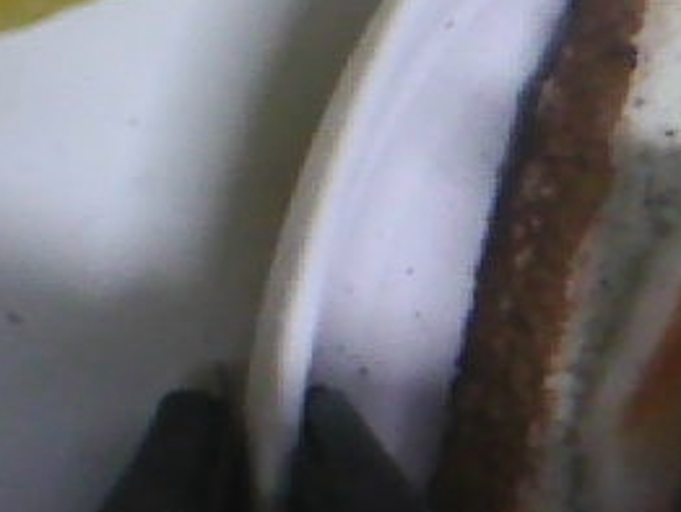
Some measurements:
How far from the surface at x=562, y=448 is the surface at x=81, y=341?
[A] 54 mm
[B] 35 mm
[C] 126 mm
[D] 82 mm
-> [A] 54 mm
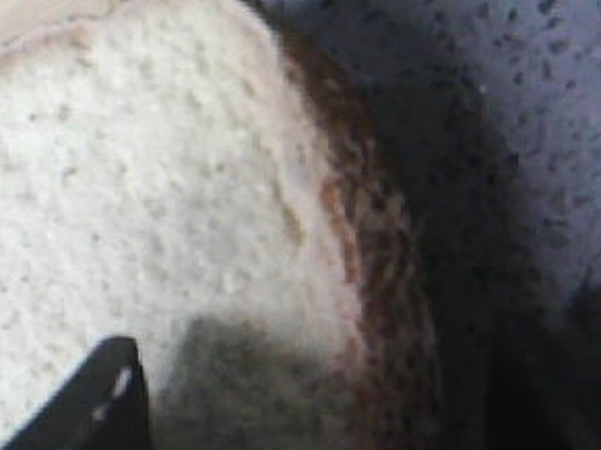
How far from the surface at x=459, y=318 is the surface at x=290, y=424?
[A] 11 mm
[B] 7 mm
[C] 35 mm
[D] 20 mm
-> [C] 35 mm
